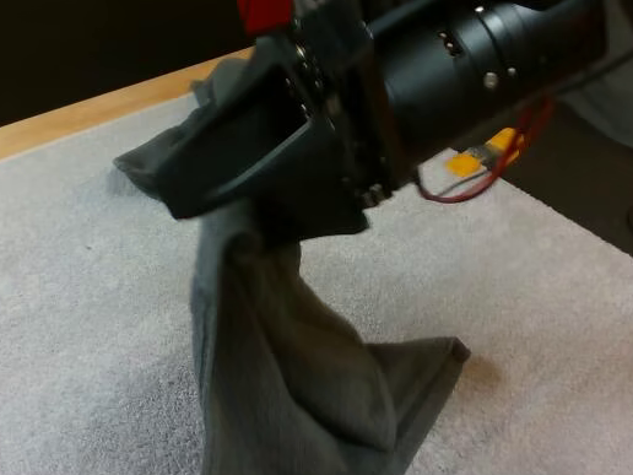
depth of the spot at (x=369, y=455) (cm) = 47
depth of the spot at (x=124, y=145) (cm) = 65
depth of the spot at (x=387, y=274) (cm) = 59
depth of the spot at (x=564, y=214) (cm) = 100
